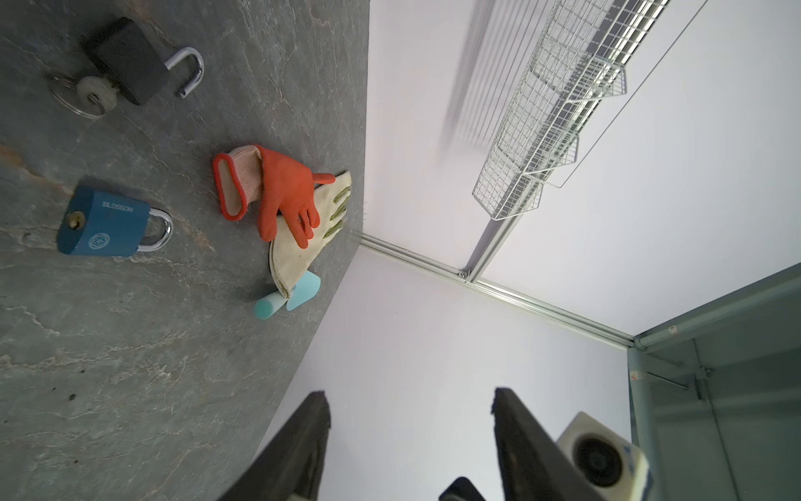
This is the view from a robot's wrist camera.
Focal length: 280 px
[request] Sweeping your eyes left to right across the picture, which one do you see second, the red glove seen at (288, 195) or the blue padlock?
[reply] The red glove
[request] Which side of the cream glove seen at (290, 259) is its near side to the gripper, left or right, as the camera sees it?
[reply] Right
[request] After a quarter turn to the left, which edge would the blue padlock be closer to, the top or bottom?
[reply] Bottom
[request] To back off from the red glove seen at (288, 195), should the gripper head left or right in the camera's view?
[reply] Right
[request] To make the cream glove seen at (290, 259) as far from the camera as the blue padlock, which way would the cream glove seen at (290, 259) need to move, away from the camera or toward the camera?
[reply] Toward the camera
